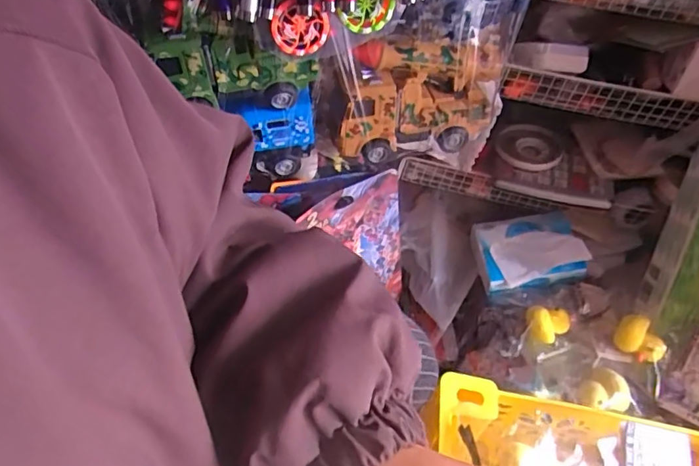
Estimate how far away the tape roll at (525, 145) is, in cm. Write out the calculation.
Opposite edges: (493, 148), (566, 148)
Actual span: about 9.3 cm
Span in pixels = 566 - 493 = 73 px
Focal length: about 530 px
Depth = focal length * actual span / span in pixels = 530 * 9.3 / 73 = 67.5 cm
